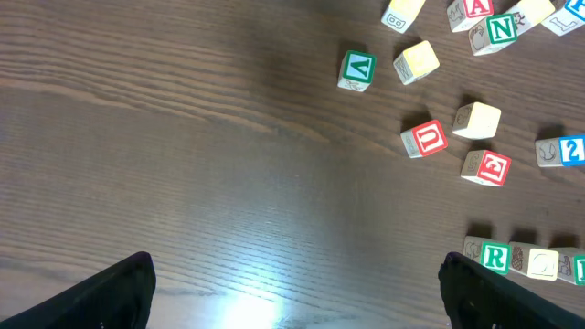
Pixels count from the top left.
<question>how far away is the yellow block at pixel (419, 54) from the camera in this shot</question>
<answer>Approximately 300mm.</answer>
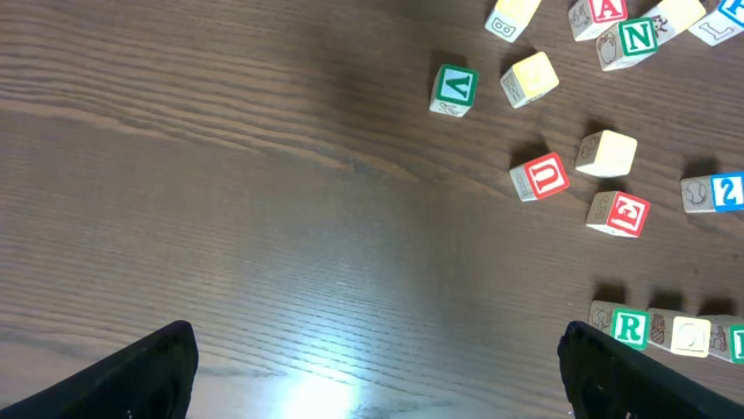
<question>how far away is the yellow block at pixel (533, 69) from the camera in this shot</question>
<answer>Approximately 299mm.</answer>
